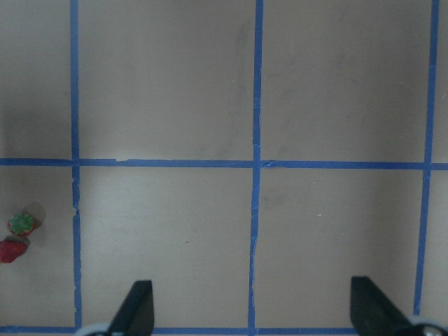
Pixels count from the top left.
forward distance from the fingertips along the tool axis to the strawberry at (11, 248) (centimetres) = 25.3
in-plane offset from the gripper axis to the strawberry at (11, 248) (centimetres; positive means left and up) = (29.4, -7.4)
